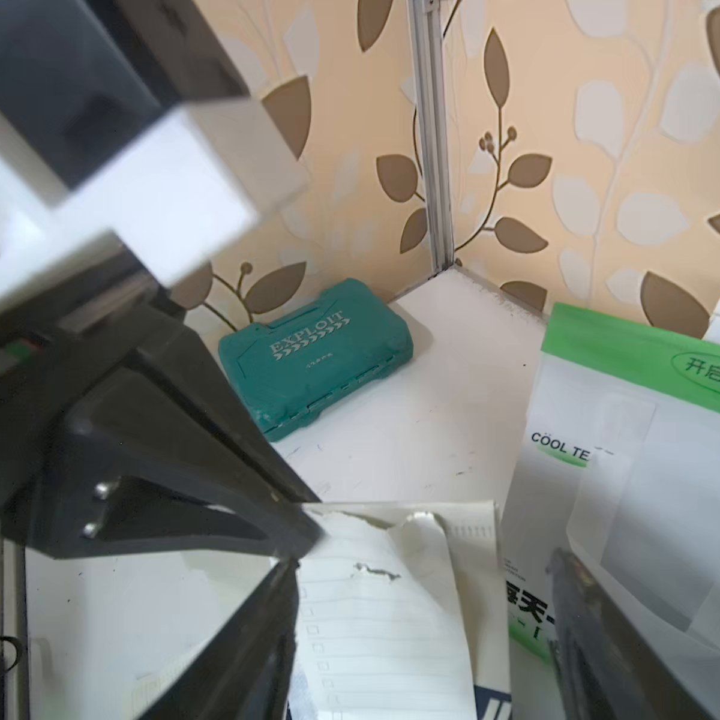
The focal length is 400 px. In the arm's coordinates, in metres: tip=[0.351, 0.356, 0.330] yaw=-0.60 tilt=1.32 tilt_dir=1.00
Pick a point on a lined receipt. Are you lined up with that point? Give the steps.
Lined receipt: at (388, 678)
Spot straight below the gripper: (451, 698)
Offset right in the picture ~ -0.027 m
Offset up in the picture ~ 0.007 m
Picture right, in the arm's axes = (cos(yaw), sin(yaw)) = (cos(-0.60), sin(-0.60)) = (0.825, -0.565)
Picture up, in the arm's axes = (-sin(yaw), cos(yaw)) = (0.565, 0.825)
Move = offset right * picture right + offset up * picture up = -0.027 * (0.825, -0.565) + 0.007 * (0.565, 0.825) = (-0.018, 0.021) m
Goal = tip + move = (0.351, 0.356) + (-0.018, 0.021) = (0.333, 0.377) m
Length of the move = sqrt((-0.018)**2 + 0.021**2) = 0.028 m
Lined up (within 0.02 m)? 0.028 >= 0.02, so no
